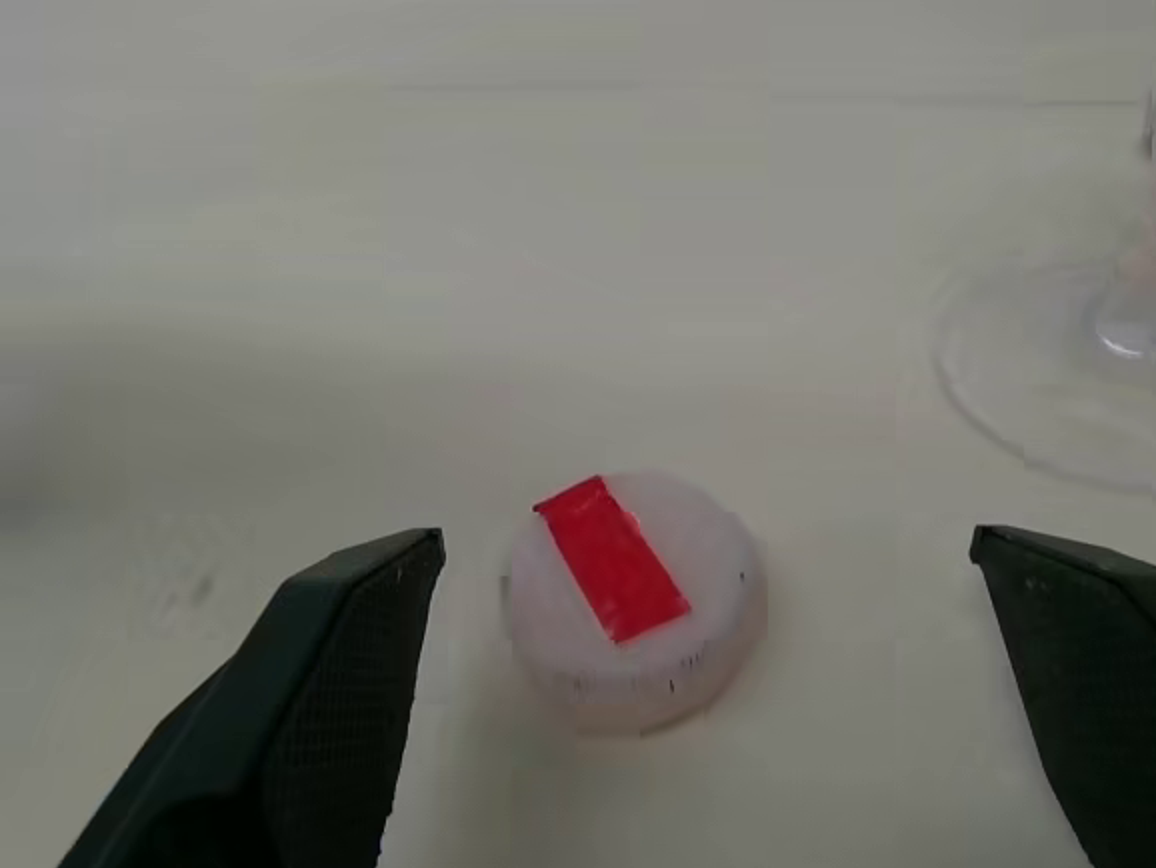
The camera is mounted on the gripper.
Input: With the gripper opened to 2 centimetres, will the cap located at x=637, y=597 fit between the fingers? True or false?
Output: false
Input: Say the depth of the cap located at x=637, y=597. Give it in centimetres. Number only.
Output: 10.8
